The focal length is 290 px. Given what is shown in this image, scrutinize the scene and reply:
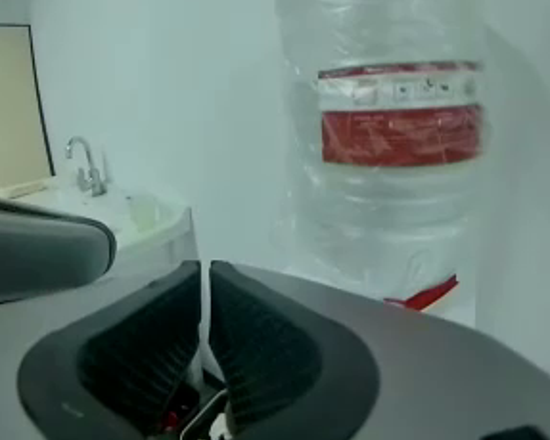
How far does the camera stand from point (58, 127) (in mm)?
1249

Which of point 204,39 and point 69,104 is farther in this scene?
point 69,104

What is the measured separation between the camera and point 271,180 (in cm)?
69.5

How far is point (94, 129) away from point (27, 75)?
913 millimetres

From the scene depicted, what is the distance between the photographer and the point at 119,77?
837mm

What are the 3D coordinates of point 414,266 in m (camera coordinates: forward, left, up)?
(0.334, -0.154, -0.057)

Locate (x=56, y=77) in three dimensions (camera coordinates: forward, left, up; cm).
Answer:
(110.8, 114.5, 69.1)

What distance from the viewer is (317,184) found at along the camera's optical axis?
343mm

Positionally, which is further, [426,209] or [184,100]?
[184,100]

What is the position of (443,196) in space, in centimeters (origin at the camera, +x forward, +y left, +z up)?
(29.4, -17.2, 1.6)

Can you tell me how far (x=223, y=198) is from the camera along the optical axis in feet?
2.616

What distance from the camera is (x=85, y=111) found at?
1.039m

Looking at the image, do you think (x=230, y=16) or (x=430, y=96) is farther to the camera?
(x=230, y=16)

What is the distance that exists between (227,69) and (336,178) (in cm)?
47.1

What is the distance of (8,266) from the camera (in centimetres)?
7.3

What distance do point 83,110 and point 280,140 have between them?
3.289 feet

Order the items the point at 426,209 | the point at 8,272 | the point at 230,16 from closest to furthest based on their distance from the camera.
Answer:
the point at 8,272 → the point at 426,209 → the point at 230,16

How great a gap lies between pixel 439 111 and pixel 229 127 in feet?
1.740

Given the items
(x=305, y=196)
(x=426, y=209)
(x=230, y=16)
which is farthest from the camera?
(x=230, y=16)

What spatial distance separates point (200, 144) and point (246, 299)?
2.396 ft

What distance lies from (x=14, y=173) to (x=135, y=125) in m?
1.122

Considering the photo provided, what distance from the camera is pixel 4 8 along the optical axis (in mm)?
1065

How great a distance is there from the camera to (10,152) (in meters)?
1.238
